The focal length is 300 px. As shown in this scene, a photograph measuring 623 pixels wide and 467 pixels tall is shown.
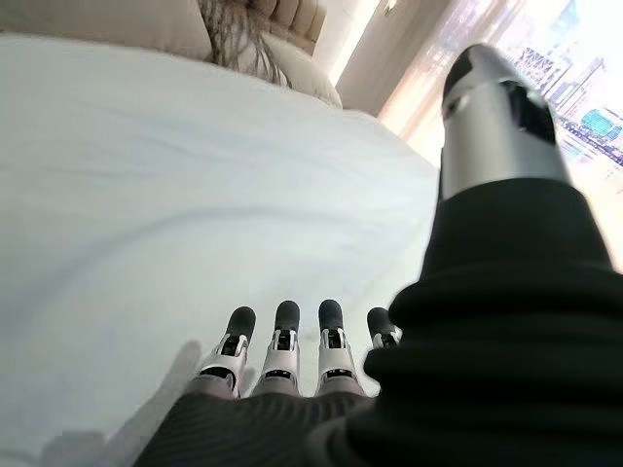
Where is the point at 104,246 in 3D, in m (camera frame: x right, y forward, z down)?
(-0.173, 0.254, 0.006)

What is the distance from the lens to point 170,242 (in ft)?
0.956

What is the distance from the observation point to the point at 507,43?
2072 mm

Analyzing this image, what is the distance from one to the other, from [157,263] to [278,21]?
163.0 centimetres

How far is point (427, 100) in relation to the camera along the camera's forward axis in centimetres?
245.6

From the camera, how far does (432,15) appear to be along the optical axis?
215.5 cm

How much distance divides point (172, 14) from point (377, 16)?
1.753 metres

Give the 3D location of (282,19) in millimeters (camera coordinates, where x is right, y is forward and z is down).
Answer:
(-131, 1497, -1100)

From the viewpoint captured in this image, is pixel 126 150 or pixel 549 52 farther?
pixel 549 52

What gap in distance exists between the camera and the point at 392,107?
8.537 ft

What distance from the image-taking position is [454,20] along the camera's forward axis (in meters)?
2.155

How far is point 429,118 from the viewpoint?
252.1 centimetres

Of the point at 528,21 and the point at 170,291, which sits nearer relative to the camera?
the point at 170,291

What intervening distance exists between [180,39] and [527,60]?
229.7 cm

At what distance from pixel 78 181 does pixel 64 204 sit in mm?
35

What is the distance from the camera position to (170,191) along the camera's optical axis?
336mm

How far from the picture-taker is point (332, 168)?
55.8cm

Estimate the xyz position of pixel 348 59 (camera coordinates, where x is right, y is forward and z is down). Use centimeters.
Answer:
(29.5, 225.8, -135.6)

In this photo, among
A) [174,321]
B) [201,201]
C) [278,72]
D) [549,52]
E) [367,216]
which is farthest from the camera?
[549,52]

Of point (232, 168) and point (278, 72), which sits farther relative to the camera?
point (278, 72)

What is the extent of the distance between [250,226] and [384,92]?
264.9 cm

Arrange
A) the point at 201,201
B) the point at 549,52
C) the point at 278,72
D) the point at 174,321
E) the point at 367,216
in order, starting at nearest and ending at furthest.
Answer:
1. the point at 174,321
2. the point at 201,201
3. the point at 367,216
4. the point at 278,72
5. the point at 549,52

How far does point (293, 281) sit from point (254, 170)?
0.194 meters
